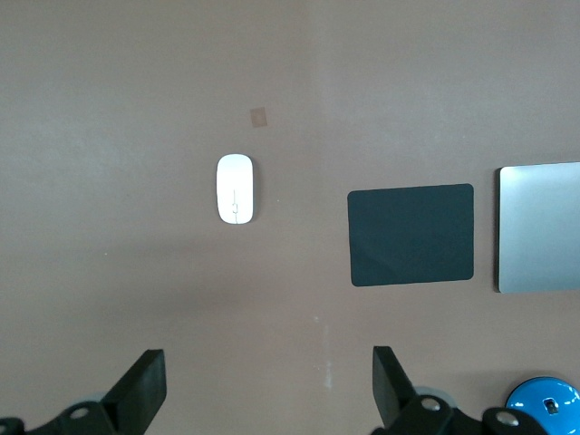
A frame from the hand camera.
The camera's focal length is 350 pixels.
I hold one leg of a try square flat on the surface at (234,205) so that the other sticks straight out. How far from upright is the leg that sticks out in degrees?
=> 1
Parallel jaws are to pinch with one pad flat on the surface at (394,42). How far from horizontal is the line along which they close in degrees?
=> 90
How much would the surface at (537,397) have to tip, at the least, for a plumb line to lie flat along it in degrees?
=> 79
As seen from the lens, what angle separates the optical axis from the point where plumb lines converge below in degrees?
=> 8
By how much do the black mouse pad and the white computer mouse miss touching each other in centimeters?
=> 16
